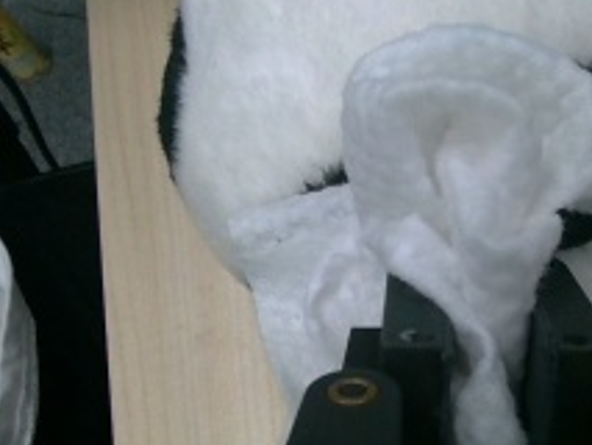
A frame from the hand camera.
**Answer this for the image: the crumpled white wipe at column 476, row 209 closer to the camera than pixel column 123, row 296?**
Yes.

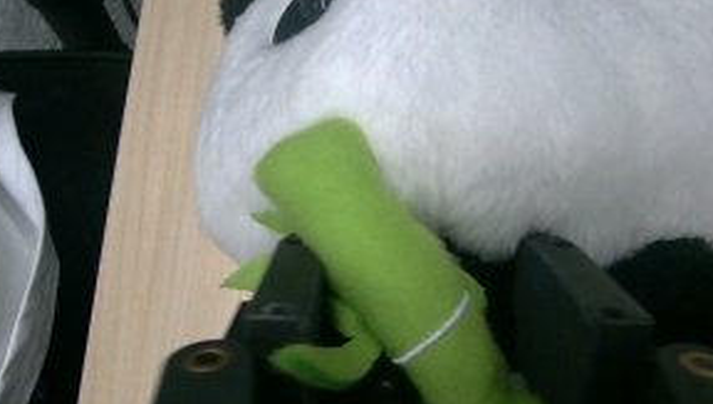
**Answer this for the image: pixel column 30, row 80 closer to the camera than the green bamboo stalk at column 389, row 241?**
No.

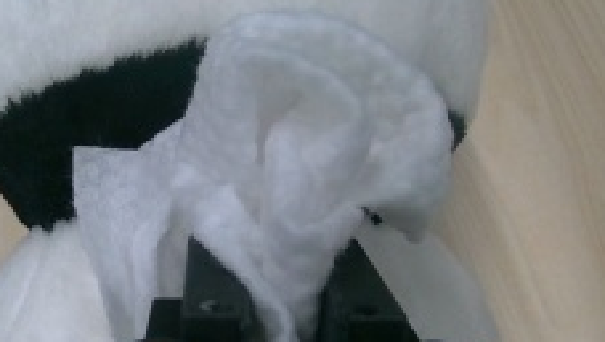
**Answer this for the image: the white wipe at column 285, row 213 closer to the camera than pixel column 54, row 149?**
Yes.

